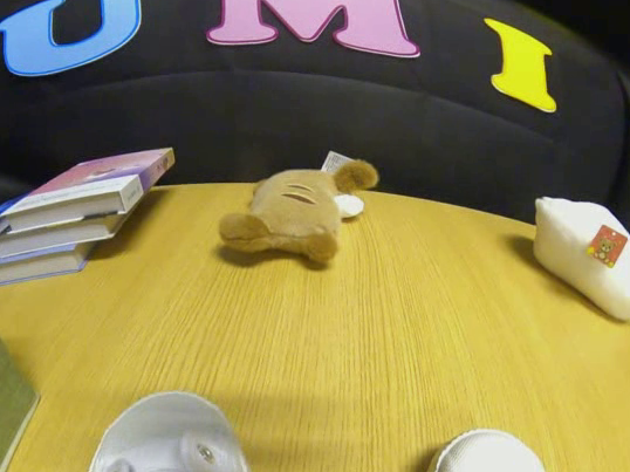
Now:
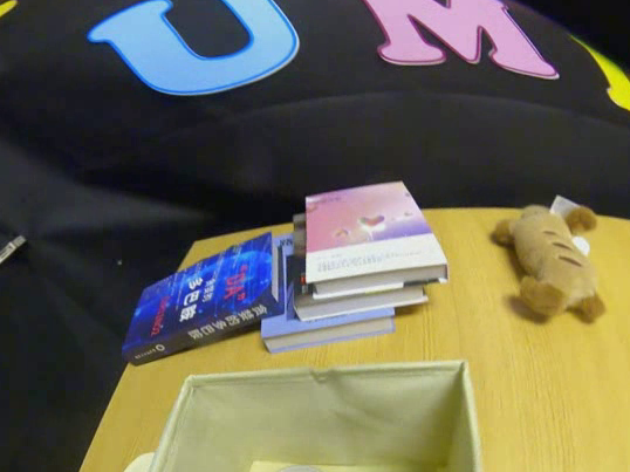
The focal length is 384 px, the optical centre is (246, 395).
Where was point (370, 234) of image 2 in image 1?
[87, 180]
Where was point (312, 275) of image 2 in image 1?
[8, 211]
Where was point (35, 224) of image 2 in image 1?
out of view
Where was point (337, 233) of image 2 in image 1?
[65, 182]
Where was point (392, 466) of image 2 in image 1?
out of view
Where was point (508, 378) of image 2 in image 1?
[162, 312]
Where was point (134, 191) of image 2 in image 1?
out of view
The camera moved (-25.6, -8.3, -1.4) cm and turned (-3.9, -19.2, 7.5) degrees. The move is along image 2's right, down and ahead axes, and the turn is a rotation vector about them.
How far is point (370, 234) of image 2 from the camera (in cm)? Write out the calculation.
In image 1: (87, 180)
Lens distortion: too large to triangulate
Depth ≈ 41.4 cm
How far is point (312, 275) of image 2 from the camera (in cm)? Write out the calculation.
In image 1: (8, 211)
Lens distortion: too large to triangulate
Depth ≈ 40.5 cm
